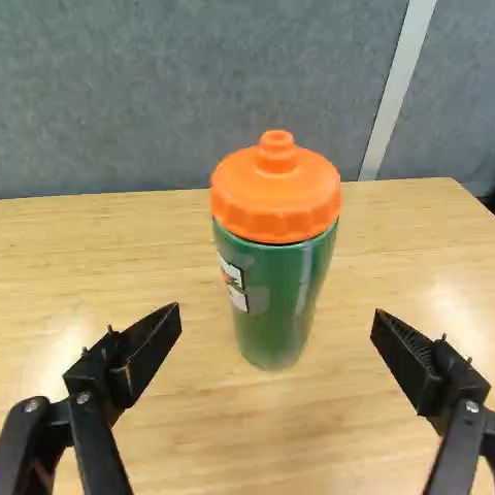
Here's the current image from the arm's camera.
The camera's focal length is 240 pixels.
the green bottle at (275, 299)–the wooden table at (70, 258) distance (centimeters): 35
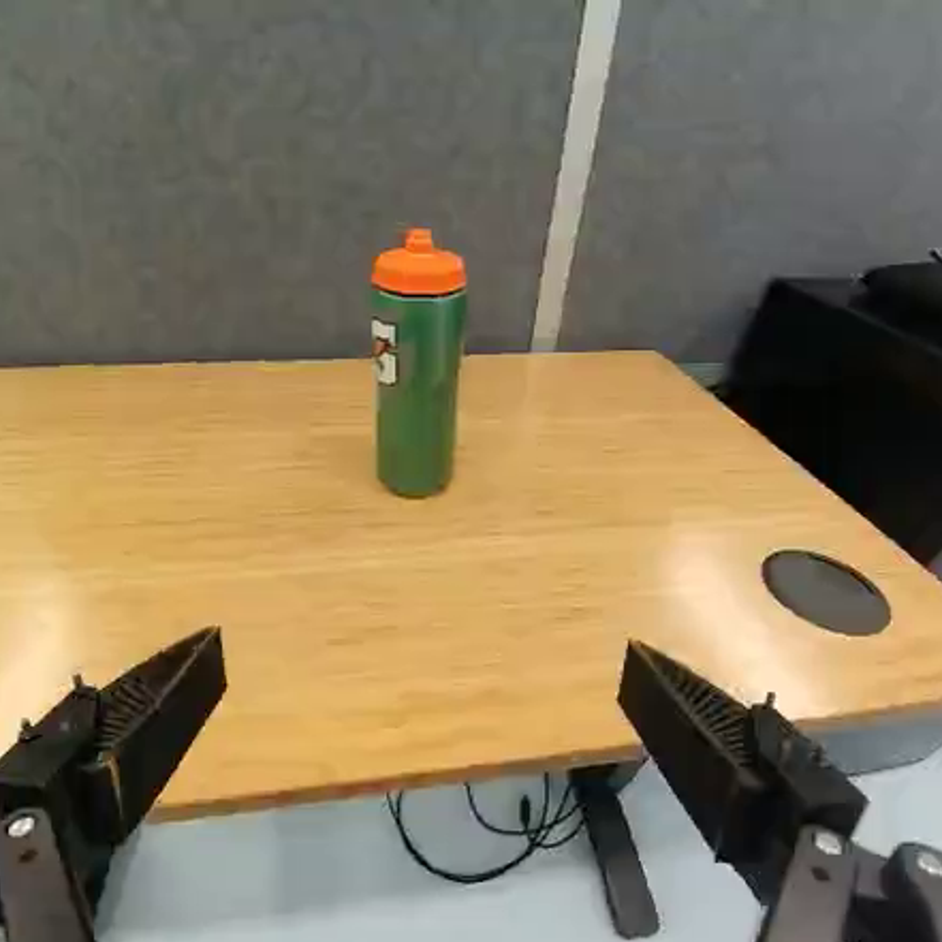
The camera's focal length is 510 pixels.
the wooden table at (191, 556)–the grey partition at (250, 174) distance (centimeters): 49
